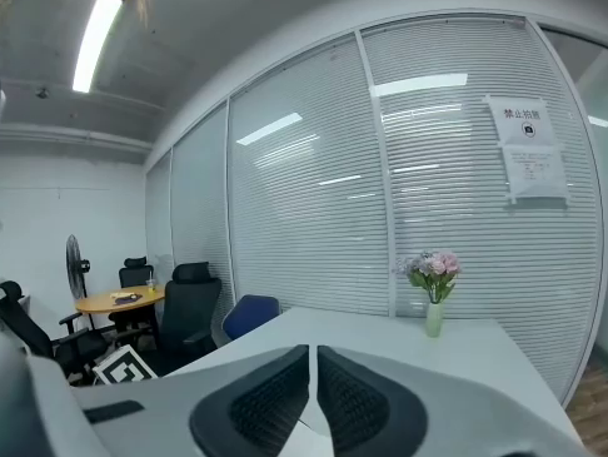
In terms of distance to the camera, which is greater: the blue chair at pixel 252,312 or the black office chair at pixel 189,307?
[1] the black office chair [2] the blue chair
[1]
